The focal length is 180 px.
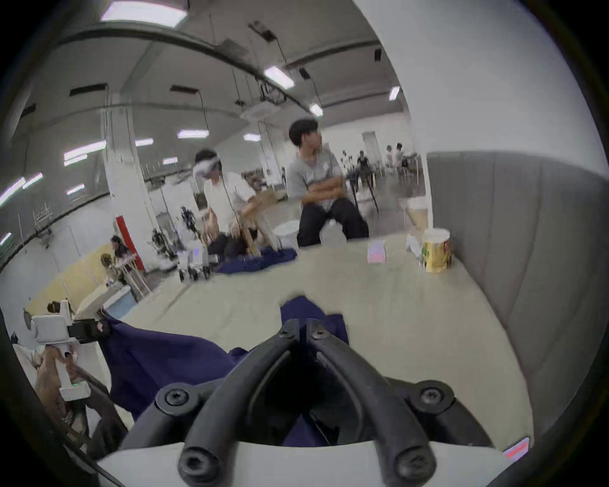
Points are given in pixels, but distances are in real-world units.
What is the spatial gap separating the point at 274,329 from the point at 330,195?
1.104 meters

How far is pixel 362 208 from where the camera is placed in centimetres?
304.2

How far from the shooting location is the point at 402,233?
0.834m

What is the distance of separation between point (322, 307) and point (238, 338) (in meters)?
0.289

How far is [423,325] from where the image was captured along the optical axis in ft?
1.173

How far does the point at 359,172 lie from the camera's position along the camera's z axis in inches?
104.59

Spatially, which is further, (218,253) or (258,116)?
(258,116)

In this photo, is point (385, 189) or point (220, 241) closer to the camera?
point (220, 241)

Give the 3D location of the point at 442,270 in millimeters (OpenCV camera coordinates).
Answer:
(471, 92, 495)

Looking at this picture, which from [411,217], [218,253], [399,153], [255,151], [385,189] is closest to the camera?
[218,253]

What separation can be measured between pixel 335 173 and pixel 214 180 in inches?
39.83

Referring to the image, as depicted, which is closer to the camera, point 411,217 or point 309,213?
point 309,213

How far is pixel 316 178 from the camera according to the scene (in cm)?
132.7

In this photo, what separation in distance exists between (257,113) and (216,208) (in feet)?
16.604

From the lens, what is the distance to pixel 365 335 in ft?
1.309

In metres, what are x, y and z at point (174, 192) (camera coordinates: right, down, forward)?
(-3.932, -1.561, 4.424)

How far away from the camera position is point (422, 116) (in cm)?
71.7

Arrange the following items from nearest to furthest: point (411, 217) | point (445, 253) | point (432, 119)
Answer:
1. point (445, 253)
2. point (432, 119)
3. point (411, 217)

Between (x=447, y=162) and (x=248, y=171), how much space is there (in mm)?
9921

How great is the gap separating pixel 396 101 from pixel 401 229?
306.40 inches

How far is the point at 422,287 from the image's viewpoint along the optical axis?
18.60 inches

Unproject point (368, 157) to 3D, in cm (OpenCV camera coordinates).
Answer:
(285.8, -388.1, 720.9)

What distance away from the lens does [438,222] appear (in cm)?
66.1
